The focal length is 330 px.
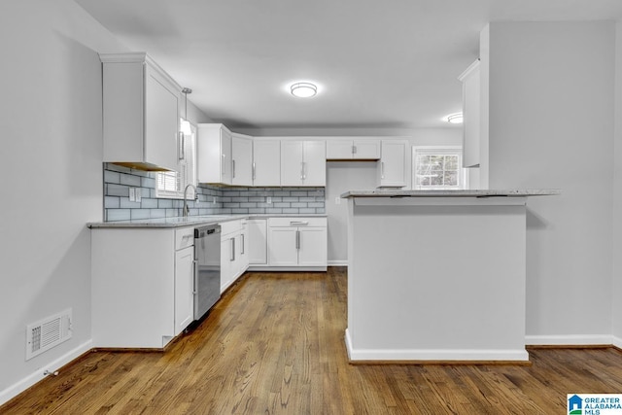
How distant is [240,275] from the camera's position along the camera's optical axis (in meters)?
4.50

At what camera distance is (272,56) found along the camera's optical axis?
3.01 m

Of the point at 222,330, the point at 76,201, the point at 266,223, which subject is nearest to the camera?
the point at 76,201

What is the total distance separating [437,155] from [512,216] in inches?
148

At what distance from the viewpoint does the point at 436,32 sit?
2.61 m

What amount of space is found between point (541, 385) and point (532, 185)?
52.8 inches

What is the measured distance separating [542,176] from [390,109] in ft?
8.18

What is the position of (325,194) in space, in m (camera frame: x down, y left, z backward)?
(-0.21, -0.24, -5.59)

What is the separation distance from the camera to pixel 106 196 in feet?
8.17

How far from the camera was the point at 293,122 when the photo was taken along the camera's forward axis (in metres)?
5.27

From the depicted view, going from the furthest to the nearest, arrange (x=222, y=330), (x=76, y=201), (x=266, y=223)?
(x=266, y=223)
(x=222, y=330)
(x=76, y=201)

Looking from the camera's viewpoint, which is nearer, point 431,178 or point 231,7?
point 231,7

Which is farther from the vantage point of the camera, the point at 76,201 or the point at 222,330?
the point at 222,330

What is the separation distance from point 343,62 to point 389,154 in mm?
2358

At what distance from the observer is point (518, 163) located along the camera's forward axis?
7.98ft

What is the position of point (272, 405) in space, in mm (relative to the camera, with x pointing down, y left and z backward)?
(979, 190, -1640)

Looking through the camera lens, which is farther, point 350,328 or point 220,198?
point 220,198

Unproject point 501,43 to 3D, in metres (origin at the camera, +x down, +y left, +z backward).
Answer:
(-1.21, -1.40, -2.45)

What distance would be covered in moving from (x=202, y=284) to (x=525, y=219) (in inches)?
98.4

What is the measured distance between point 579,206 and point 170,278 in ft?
9.84

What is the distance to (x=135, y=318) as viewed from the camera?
2283 mm

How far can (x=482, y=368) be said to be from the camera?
2033 mm

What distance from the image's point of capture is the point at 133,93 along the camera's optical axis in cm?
242
